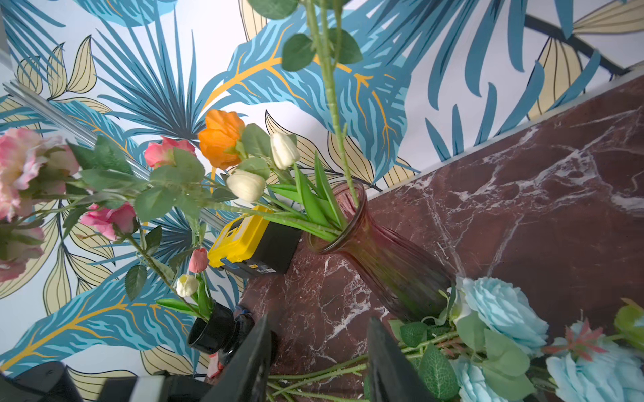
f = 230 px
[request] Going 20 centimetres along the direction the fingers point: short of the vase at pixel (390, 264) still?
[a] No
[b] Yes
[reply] a
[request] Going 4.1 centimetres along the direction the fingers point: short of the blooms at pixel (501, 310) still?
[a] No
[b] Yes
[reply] b
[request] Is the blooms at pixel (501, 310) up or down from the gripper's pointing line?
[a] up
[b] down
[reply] b
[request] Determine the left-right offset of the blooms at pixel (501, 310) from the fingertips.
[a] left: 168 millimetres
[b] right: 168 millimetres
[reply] b
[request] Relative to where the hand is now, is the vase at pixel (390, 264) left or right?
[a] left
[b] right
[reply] b
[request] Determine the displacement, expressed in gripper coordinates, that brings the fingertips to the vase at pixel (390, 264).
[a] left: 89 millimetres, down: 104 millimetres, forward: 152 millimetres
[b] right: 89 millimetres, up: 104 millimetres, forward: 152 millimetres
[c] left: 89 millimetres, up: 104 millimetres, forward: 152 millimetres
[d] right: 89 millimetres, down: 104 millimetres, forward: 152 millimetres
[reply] d
